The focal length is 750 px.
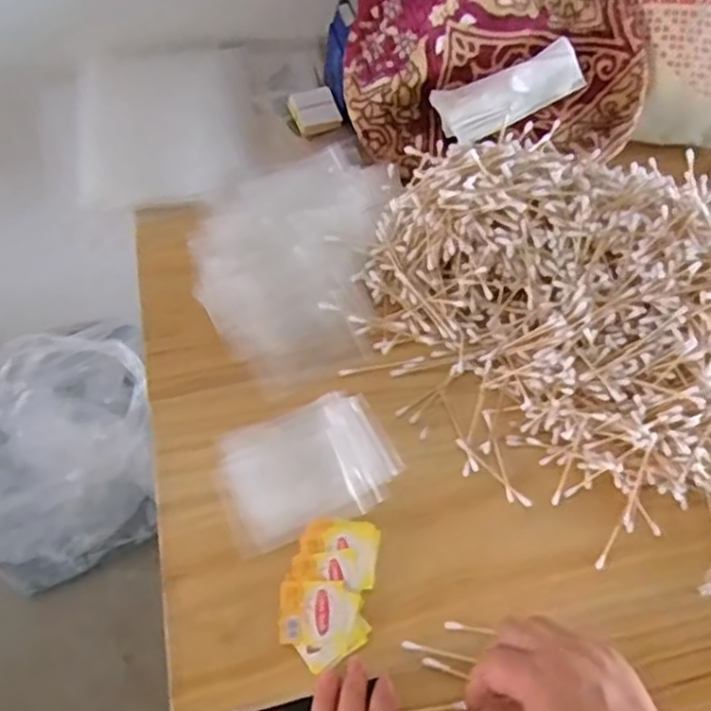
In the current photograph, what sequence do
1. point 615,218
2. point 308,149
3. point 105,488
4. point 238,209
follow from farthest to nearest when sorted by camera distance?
point 105,488 → point 308,149 → point 238,209 → point 615,218

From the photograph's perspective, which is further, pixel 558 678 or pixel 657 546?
pixel 657 546

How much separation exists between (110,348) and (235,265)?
1.055 feet

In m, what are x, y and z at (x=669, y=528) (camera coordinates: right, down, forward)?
(0.233, 0.128, 0.555)

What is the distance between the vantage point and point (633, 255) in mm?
589

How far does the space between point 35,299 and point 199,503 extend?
0.91 meters

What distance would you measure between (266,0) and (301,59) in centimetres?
7.2

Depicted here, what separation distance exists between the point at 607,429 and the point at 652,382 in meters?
0.05

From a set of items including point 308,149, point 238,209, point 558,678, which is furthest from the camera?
point 308,149

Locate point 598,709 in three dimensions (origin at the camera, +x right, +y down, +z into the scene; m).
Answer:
(0.133, 0.194, 0.410)

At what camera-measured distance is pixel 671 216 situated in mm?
600

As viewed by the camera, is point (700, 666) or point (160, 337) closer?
point (700, 666)

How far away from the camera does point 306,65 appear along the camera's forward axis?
2.557 feet

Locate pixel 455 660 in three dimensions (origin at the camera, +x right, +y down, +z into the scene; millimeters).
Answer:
(65, 198, 488)

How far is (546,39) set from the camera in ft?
2.32

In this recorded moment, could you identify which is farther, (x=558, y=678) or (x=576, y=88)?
(x=576, y=88)

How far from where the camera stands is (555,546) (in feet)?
1.79

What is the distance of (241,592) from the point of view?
20.29 inches

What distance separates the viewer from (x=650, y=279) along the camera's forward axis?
22.69 inches

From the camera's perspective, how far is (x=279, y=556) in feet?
1.73

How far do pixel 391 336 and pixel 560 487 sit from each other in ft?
0.58

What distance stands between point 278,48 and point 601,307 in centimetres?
43.8

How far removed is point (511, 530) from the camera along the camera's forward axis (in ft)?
1.81
